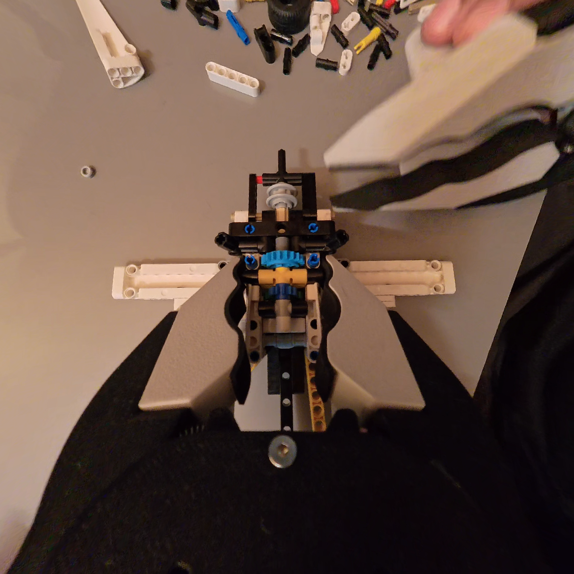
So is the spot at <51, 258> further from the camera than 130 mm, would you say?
Yes.
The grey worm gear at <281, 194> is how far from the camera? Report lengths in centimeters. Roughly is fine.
14 cm, roughly.
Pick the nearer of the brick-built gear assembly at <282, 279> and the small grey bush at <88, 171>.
The brick-built gear assembly is closer.
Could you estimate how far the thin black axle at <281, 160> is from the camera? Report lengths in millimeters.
It's 147 mm away.
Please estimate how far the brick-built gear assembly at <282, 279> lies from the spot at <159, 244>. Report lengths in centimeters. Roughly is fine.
It's about 11 cm.
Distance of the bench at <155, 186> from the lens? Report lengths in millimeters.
Around 176 mm.
